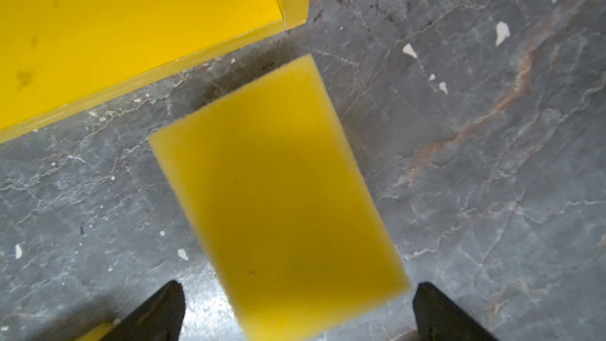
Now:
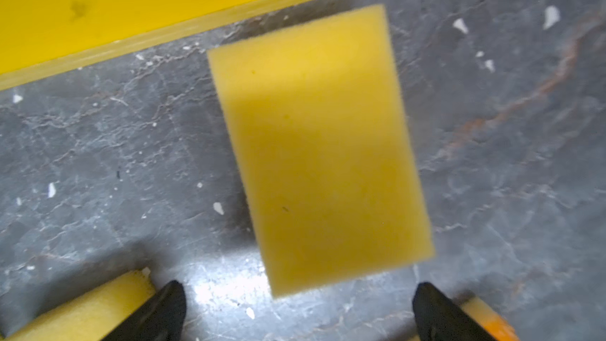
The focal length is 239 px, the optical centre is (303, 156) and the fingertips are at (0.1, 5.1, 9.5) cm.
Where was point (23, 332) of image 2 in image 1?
out of view
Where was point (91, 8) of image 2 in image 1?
[36, 76]
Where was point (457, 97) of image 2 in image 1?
[413, 122]
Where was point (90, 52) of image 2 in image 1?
[40, 117]
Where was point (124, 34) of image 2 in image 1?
[71, 98]
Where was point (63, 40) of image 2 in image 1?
[12, 109]
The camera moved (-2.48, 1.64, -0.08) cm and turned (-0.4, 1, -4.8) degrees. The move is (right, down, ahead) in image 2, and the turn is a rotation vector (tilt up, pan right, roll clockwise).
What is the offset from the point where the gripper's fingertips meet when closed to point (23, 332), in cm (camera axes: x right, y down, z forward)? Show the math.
Same point in image 1: out of view, so can't triangulate
Estimated depth ~ 10.6 cm
Right of the camera ~ -12.5 cm
Down from the camera ~ 7.3 cm
Offset = (right, down, depth) - fingertips = (-12.5, 7.3, 10.6) - (0.1, 5.1, 9.5) = (-12.6, 2.2, 1.1) cm
Between the fingers? no
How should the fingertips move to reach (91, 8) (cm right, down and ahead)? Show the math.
Same point in image 1: (36, 76)
Lens distortion: small
Corrected for the turn = (36, 76) rotated by (0.4, -1, 4.8) degrees = (34, 50)
Shift in x = 34 - 91 = -57 px
Pixels from centre = 34 - 303 = -269 px
Depth = (focal length * move right - pixels from centre * move ahead) / shift = (239 * (-2.48) - (-269) * (-0.08)) / (-57) = (-592.72 - 21.52) / (-57) = -614.24 / (-57) = 10.8 cm
Right of the camera ~ -9.6 cm
Down from the camera ~ -6.3 cm
Offset = (right, down, depth) - fingertips = (-9.6, -6.3, 10.8) - (0.1, 5.1, 9.5) = (-9.7, -11.4, 1.3) cm
Between the fingers? no
